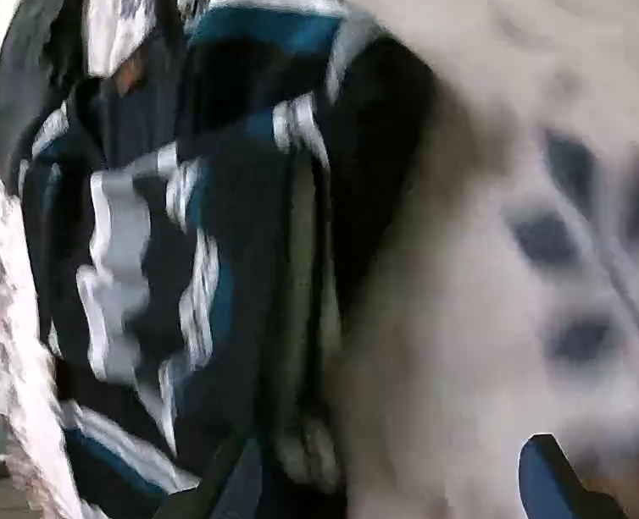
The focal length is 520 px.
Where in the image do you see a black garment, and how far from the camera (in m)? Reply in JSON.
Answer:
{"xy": [46, 56], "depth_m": 0.456}

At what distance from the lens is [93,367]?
0.392m

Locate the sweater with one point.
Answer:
(190,207)

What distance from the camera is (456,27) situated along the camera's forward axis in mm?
178

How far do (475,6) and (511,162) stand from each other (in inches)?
2.44

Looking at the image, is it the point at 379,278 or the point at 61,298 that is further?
the point at 61,298

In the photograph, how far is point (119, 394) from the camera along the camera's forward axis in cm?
39.5

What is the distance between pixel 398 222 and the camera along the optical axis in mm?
204

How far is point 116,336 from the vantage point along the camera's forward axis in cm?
34.7

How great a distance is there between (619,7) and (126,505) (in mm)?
512

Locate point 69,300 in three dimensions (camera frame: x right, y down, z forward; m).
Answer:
(-0.223, 0.032, 0.427)

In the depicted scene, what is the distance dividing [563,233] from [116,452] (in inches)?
16.28

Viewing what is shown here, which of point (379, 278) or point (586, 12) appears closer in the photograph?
point (586, 12)

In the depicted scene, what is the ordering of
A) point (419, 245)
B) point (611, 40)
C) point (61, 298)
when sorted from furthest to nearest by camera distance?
point (61, 298) → point (419, 245) → point (611, 40)

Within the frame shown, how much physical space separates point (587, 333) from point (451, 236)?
62 millimetres

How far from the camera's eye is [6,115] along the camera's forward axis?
0.553 m

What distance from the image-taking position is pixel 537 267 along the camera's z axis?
0.548ft

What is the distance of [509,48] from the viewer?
165 mm

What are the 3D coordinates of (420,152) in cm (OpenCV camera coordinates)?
(3.8, -4.1, 19.4)
